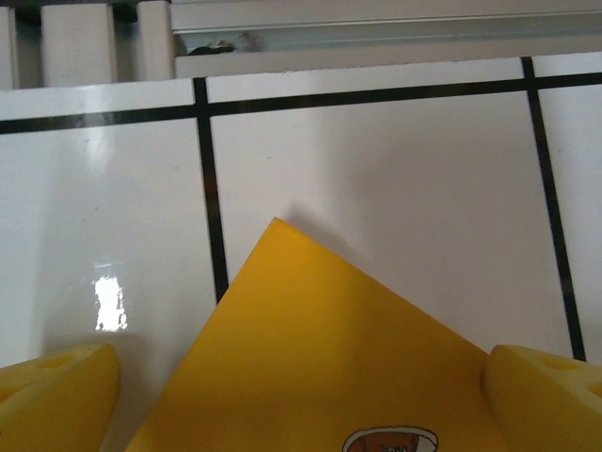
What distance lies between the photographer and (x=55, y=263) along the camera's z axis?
95mm

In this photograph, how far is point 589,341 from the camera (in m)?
0.108

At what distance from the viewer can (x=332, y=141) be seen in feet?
0.346

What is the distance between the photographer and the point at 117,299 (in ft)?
0.315

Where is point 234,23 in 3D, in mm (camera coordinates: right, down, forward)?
(-20, -63, 114)

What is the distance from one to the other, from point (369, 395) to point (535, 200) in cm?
7.5

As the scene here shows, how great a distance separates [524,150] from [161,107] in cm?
10.6

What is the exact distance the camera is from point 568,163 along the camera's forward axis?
112mm

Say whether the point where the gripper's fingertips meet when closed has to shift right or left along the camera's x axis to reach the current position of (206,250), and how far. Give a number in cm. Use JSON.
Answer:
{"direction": "left", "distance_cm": 2.6}

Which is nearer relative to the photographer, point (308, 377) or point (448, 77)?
point (308, 377)

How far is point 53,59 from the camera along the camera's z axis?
0.111m

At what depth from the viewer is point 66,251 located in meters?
0.096

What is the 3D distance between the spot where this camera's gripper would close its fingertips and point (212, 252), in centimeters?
3.8

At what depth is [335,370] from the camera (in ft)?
0.295

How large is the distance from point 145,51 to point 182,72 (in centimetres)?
1.3

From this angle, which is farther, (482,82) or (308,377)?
(482,82)

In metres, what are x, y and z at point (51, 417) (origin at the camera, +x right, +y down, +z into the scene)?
(-0.047, 0.036, 0.069)

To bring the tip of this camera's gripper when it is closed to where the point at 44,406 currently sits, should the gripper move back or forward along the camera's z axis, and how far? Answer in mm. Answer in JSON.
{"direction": "back", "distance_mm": 26}

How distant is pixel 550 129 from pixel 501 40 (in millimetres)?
33

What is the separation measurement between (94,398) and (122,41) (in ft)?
0.338

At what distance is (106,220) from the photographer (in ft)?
0.320

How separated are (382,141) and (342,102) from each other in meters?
0.016

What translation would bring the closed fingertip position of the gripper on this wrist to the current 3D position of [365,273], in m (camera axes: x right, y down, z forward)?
(0.015, -0.023, 0.001)

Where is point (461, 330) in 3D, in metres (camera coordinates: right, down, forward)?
(0.046, 0.029, 0.105)
